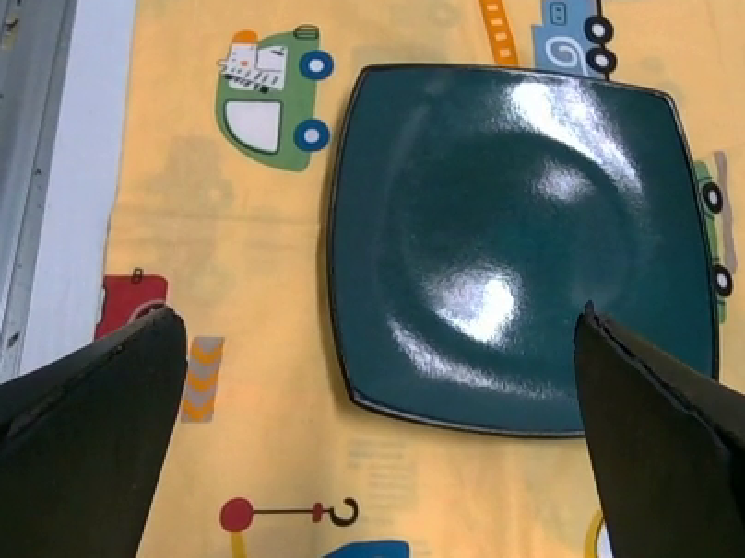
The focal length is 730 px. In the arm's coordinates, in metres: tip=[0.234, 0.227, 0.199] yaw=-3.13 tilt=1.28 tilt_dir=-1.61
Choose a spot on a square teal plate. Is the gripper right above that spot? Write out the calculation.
Square teal plate: pixel (506, 199)
Where the gripper would land: (327, 442)
Gap right in the picture ≈ 0.079 m
Gap up in the picture ≈ 0.114 m
Picture right, in the arm's axes = (cos(yaw), sin(yaw)) = (cos(-3.13), sin(-3.13)) = (-1.000, -0.012)
Picture up, in the arm's axes = (-sin(yaw), cos(yaw)) = (0.012, -1.000)
Move = gap right × picture right + gap up × picture up = 0.079 × (-1.000, -0.012) + 0.114 × (0.012, -1.000) = (-0.078, -0.115) m
Target = tip + move = (0.234, 0.227) + (-0.078, -0.115) = (0.156, 0.112) m
Length of the move = √((-0.078)² + (-0.115)²) = 0.139 m
Lined up (within 0.02 m)? 0.139 ≥ 0.02, so no
